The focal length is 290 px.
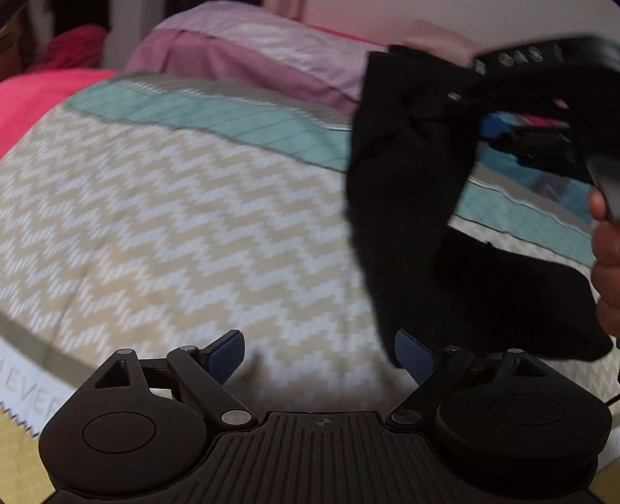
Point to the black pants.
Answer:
[411, 202]

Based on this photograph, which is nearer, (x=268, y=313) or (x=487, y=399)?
(x=487, y=399)

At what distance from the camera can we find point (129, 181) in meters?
0.25

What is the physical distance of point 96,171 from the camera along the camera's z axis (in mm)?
241

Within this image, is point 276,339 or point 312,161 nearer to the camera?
point 276,339

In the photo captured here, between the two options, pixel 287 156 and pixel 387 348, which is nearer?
pixel 387 348

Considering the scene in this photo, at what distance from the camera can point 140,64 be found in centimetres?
63.1

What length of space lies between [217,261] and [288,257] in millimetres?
64

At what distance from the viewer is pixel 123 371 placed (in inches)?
3.19

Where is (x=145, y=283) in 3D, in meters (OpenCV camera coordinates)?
(-0.144, 0.017, 0.206)

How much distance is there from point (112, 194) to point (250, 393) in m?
0.24

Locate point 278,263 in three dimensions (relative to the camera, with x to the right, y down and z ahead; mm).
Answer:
(-38, 0, 252)

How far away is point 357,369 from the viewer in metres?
0.22

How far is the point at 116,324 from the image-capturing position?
17.7cm

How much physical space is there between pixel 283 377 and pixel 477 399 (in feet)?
0.53

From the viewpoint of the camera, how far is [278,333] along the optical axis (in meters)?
0.22

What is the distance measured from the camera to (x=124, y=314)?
18.5 cm

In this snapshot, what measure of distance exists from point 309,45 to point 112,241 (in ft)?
2.80

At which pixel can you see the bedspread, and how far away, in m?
(174,217), 0.247 m
